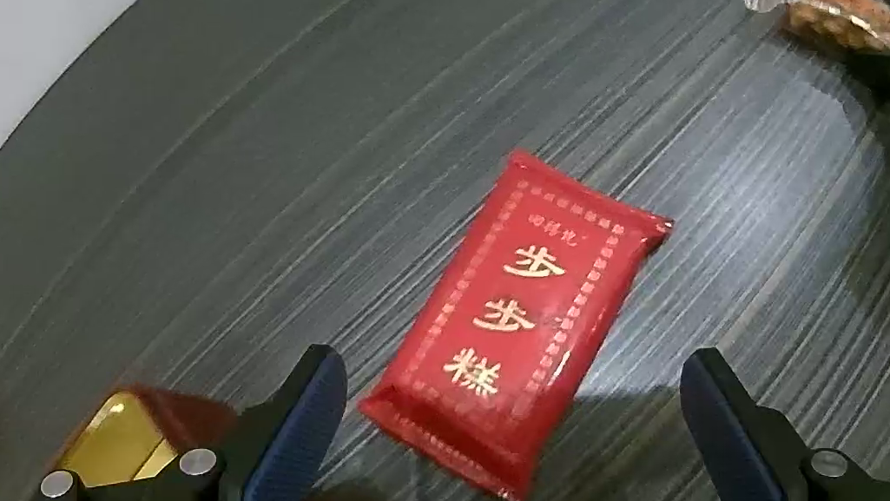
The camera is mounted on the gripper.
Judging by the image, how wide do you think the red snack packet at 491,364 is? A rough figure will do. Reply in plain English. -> I'd estimate 0.05 m.
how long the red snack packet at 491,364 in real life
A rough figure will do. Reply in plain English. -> around 0.10 m
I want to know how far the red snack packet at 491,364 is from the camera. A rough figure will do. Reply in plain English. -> The red snack packet at 491,364 sits about 0.16 m away.
